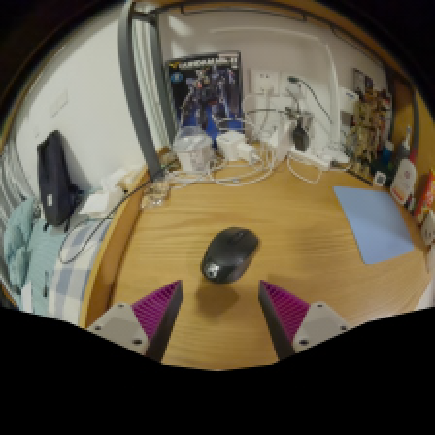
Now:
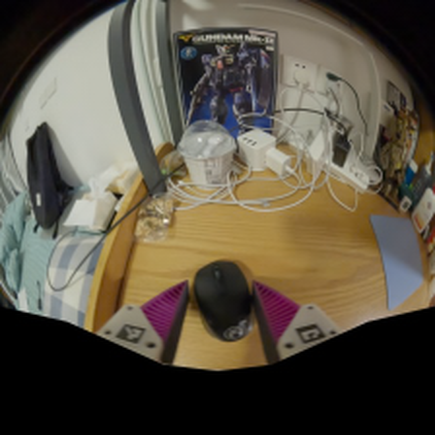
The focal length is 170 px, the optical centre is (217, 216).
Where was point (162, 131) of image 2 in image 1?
[161, 139]
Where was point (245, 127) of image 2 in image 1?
[222, 129]
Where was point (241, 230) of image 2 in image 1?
[217, 197]
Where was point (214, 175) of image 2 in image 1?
[197, 163]
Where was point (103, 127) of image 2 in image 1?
[113, 136]
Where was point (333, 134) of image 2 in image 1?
[289, 126]
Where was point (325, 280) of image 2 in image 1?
[283, 228]
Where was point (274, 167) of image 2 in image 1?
[245, 157]
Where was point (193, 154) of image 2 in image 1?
[182, 149]
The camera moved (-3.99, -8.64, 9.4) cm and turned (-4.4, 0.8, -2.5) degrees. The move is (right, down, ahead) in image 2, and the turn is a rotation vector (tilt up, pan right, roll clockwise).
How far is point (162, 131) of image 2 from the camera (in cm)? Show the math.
Match in image 1: (161, 139)
Lens distortion: too large to triangulate
Estimated depth ≈ 38.6 cm
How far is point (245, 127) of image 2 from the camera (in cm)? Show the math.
Match in image 1: (222, 129)
Lens distortion: too large to triangulate
Estimated depth ≈ 32.2 cm
